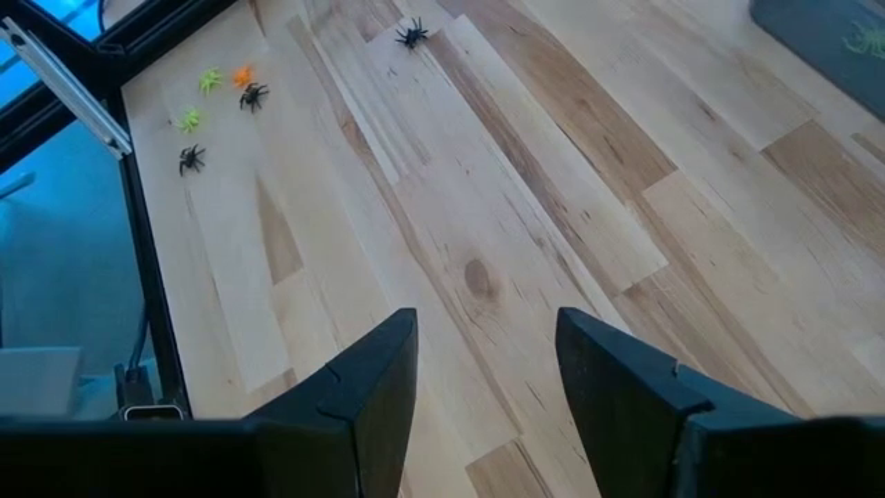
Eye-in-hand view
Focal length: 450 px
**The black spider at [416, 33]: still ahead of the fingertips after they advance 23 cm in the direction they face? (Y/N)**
Y

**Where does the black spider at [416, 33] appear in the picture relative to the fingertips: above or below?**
Above

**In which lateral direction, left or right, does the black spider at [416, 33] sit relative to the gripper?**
Left

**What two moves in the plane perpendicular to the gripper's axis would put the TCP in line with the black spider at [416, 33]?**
Left by 4.3 cm, then up by 9.6 cm

